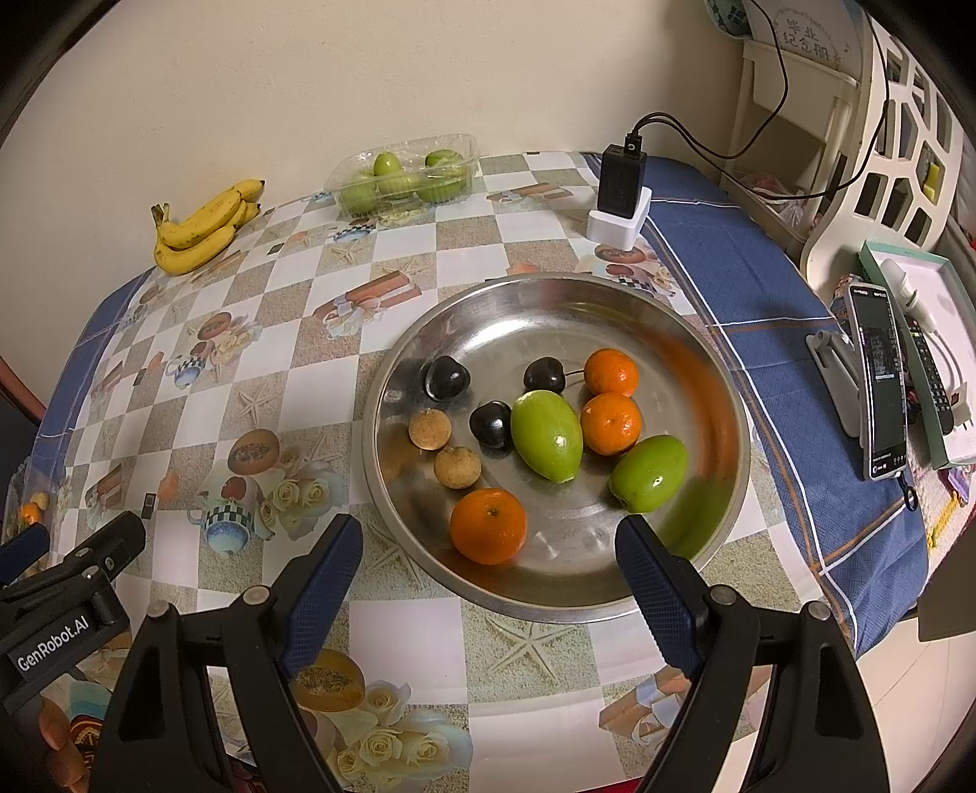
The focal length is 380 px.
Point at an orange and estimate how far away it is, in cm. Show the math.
Location: (489, 521)
Edges: (449, 526), (526, 526)
Span in pixels = 526 - 449 = 77 px
Actual span ≈ 3.9 cm
Distance from the camera = focal length · actual span / span in pixels = 380 · 3.9 / 77 = 19.2 cm
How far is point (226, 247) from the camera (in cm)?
44.1
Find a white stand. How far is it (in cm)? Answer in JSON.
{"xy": [618, 232], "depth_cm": 31.8}
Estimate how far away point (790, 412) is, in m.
0.227
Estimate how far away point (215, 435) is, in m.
0.262
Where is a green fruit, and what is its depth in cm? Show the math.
Location: (547, 436)
Edges: (546, 391), (546, 478)
Span in pixels = 478 - 391 = 87 px
Actual span ≈ 4.9 cm
Distance from the camera = focal length · actual span / span in pixels = 380 · 4.9 / 87 = 21.4 cm
